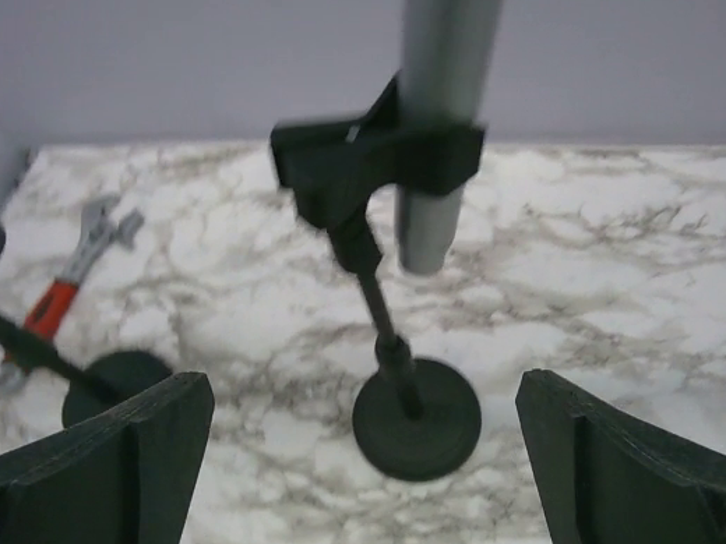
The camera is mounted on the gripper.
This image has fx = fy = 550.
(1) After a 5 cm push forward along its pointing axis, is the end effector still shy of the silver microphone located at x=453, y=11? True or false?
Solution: True.
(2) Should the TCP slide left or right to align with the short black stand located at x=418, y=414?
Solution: Right.
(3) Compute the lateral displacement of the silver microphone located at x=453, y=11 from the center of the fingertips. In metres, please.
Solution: Right: 0.028 m.
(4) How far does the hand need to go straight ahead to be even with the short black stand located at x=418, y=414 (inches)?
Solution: 5.7 in.
